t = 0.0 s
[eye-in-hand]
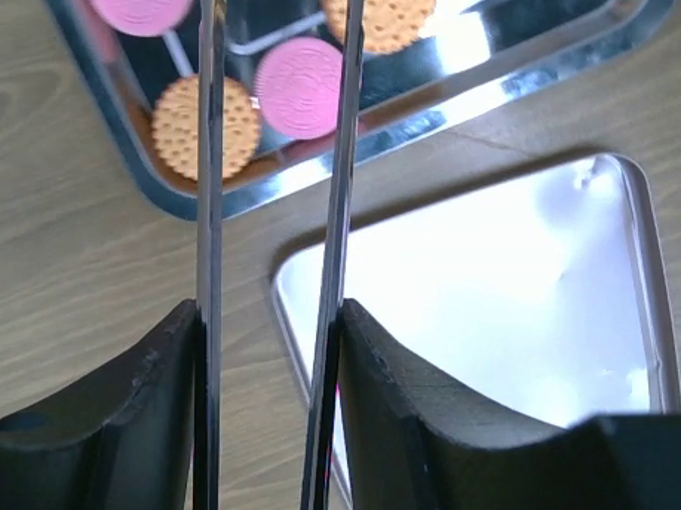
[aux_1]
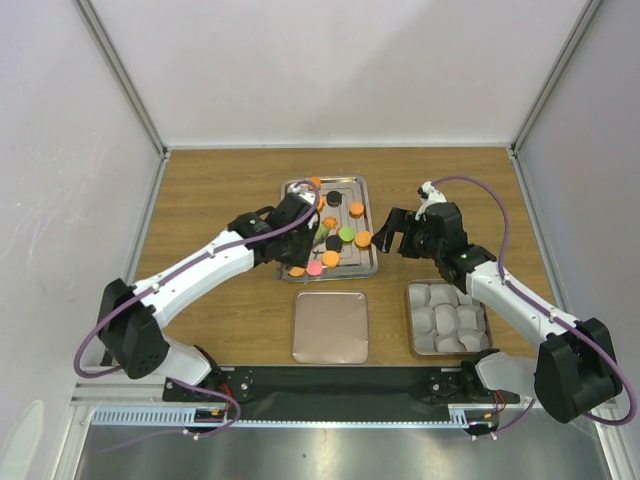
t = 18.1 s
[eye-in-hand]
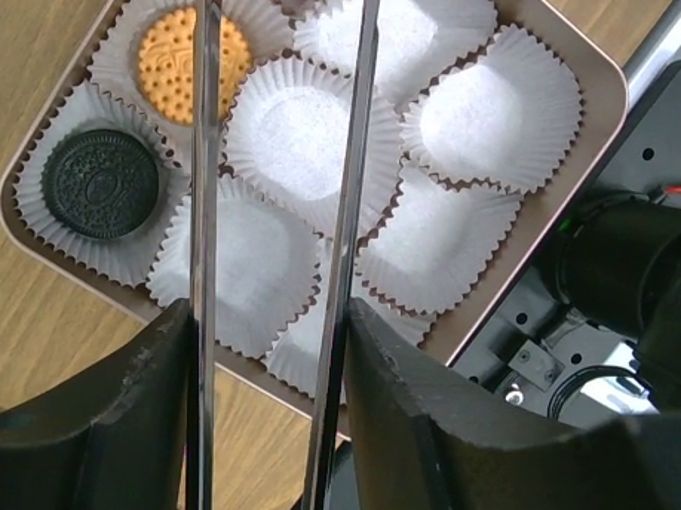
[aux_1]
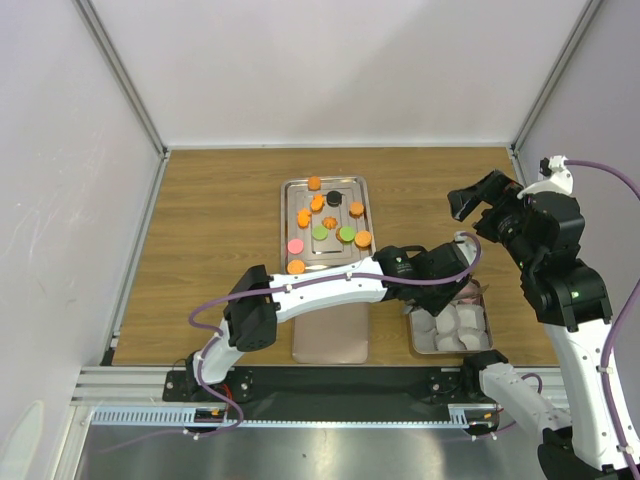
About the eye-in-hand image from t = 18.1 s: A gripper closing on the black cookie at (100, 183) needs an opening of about 48 mm.
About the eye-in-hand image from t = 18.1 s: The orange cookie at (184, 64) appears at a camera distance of 241 mm.
